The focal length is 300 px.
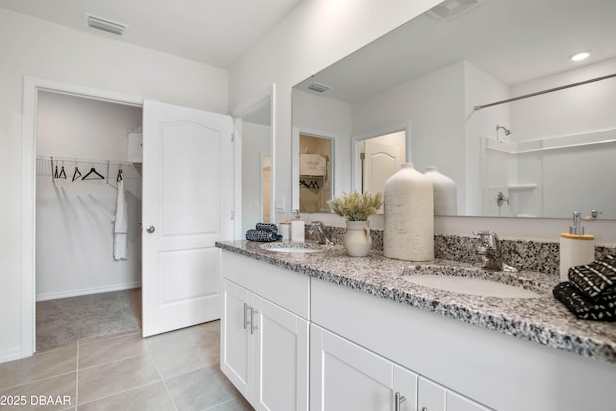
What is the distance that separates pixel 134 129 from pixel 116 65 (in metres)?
1.23

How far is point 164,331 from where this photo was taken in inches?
101

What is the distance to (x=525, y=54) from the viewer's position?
103 centimetres

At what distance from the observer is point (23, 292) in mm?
2176

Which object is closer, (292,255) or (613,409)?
(613,409)

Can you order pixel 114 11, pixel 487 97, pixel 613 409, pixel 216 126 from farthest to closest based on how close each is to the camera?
1. pixel 216 126
2. pixel 114 11
3. pixel 487 97
4. pixel 613 409

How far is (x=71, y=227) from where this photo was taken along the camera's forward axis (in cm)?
356

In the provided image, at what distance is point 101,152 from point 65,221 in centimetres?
92

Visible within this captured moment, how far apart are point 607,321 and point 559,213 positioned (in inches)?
21.6

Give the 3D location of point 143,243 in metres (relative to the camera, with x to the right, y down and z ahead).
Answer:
(-1.37, 0.32, 2.49)

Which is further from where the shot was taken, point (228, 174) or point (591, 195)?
point (228, 174)

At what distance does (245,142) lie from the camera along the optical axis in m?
3.97

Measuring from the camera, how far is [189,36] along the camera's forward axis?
251cm

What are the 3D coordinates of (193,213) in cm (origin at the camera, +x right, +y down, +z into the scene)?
(-105, 7, 275)

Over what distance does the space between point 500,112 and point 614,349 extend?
0.90m

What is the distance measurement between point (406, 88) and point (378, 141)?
0.28 meters

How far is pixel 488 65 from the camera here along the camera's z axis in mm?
1127

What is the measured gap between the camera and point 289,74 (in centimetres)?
219

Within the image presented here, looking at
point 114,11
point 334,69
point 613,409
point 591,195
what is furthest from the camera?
point 114,11

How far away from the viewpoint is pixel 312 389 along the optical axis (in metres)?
1.05

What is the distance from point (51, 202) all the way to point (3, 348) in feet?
6.16

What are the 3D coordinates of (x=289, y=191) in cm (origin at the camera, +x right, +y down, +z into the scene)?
(-14, -10, 223)

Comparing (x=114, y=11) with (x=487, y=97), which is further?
(x=114, y=11)
